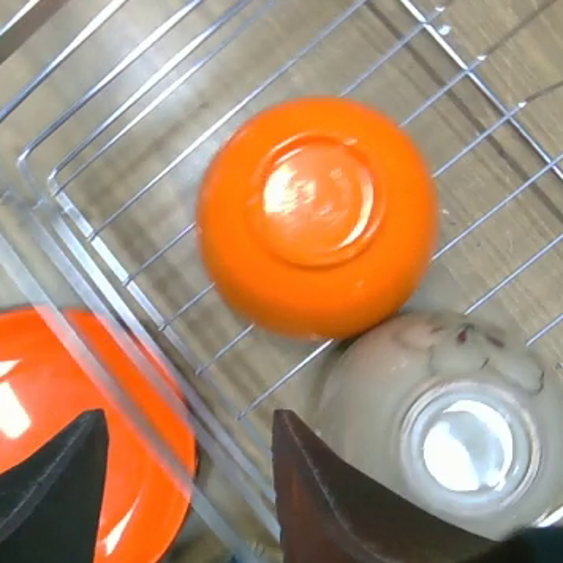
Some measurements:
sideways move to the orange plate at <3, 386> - 4 inches left
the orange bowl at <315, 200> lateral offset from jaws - 2 inches right
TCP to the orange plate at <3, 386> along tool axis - 4 inches
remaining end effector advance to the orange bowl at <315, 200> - 5 inches
